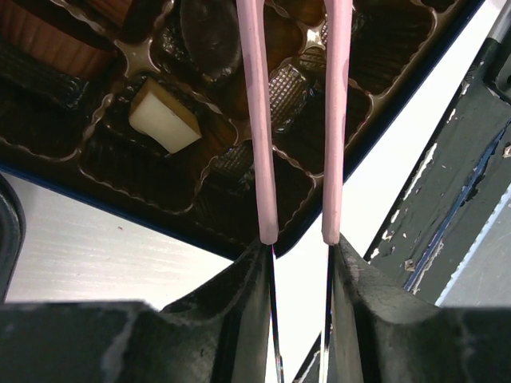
In the picture, do the jaws of the gripper sit to the left or to the right of the dark tray at pixel <49, 132>? Answer: right
In the frame, is the chocolate at pixel <37, 25> right or left of the jaws? Answer: left
Should the dark tray at pixel <49, 132> go down or up in the frame in order to reach the chocolate at pixel <37, 25>? Answer: up
